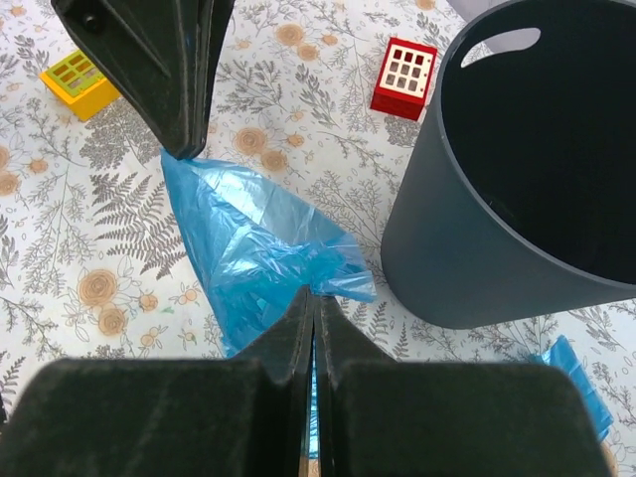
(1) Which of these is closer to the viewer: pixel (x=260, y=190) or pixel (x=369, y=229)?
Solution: pixel (x=260, y=190)
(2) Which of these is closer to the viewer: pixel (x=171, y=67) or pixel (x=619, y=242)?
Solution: pixel (x=171, y=67)
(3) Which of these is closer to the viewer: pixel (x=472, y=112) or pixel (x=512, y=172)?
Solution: pixel (x=472, y=112)
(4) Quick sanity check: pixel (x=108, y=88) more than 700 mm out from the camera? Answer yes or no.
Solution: no
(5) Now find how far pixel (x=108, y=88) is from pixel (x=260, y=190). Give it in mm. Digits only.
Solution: 409
